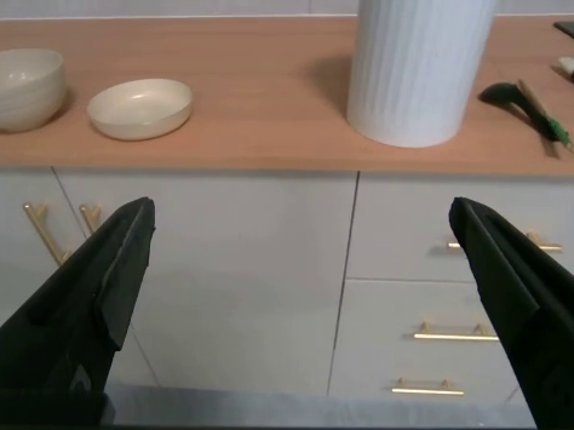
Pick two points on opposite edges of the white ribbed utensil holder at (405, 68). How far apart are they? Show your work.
True size: about 13.1 cm
Edge pixels: (354, 62), (475, 76)
Size in pixels = sqrt((475 - 354)^2 + (76 - 62)^2) = 122 px
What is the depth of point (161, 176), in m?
0.494
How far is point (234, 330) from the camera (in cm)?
78.6
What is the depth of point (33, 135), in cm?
47.9
